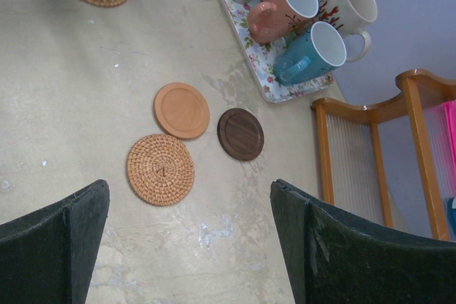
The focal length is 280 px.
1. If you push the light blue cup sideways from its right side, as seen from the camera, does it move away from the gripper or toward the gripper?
toward the gripper
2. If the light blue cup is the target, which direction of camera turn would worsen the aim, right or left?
left
